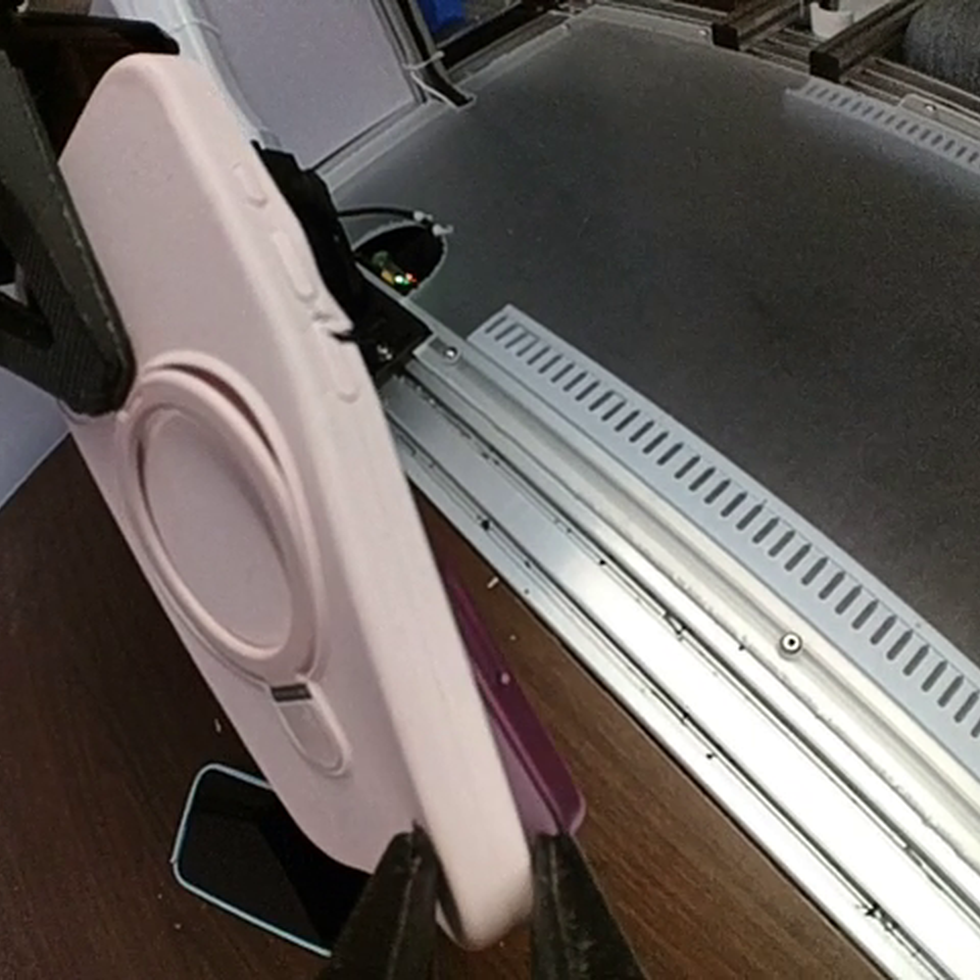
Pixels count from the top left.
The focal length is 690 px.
- Is the phone seen at (241, 852) beyond where the jaws end up after a 9cm advance along their pointing direction?
(A) Yes (B) No
- A
- how much do we shift the wrist sideways to center the fingers on the phone seen at (241, 852)
(A) left: 13cm (B) right: 13cm
- A
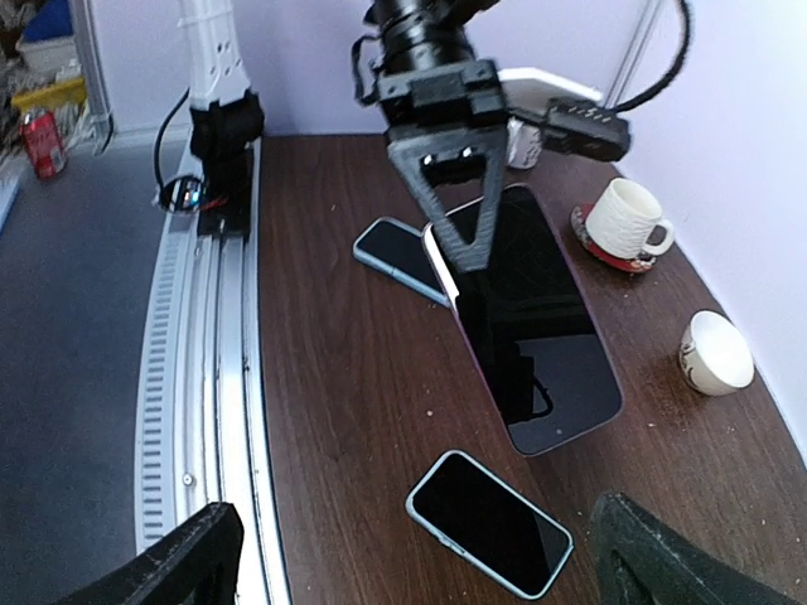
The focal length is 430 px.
- Is the light blue case seen at (433, 530) beyond where the jaws end up after a 8cm advance along their pointing direction?
(A) Yes (B) No
- A
- how much do we shift the wrist sideways to center the fingers on the light blue case seen at (433, 530)
In cm, please. Round it.
- Right: 2cm.
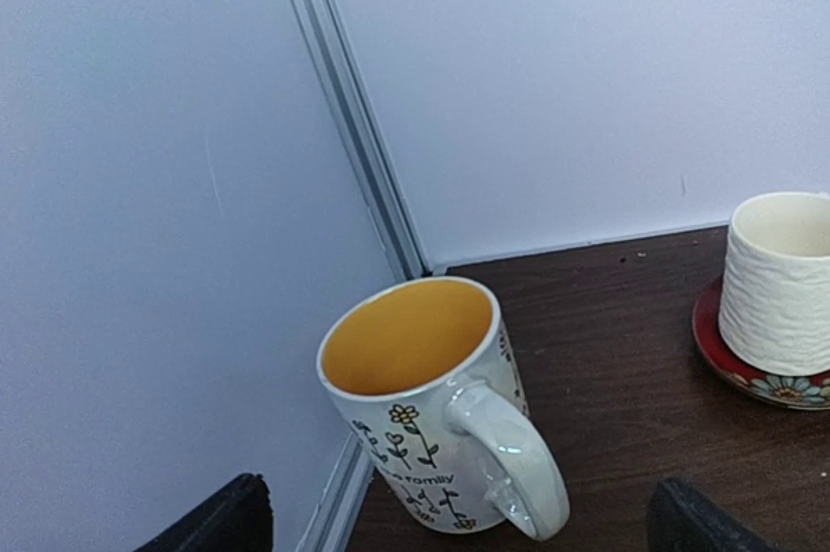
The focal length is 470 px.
- Is the white cup seen at (797, 246) beyond where the jaws end up after a 10cm advance along their pointing direction?
(A) No (B) Yes
- B
- how much do we shift the wrist sideways to center the fingers on the white cup seen at (797, 246)
(A) right: 23cm (B) left: 23cm
- A
